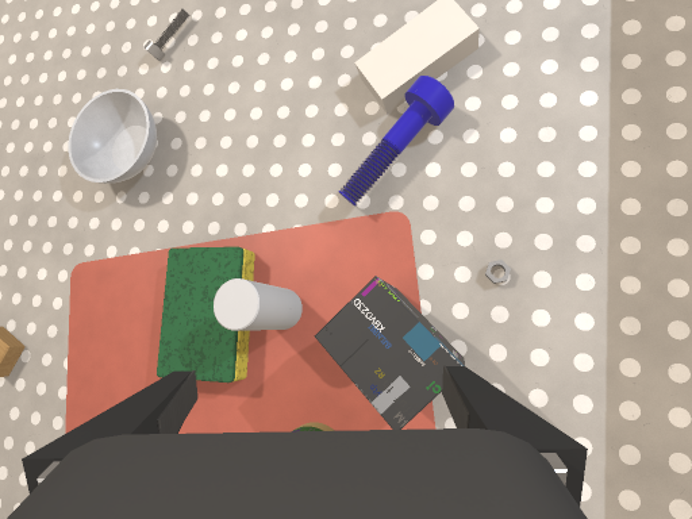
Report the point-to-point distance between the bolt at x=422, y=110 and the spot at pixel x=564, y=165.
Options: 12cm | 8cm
12cm
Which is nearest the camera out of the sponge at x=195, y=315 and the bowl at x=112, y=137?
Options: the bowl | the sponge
the sponge
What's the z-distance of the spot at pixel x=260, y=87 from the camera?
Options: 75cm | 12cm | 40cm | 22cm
40cm
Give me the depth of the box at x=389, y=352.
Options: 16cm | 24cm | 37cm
24cm
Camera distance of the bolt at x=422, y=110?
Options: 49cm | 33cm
33cm
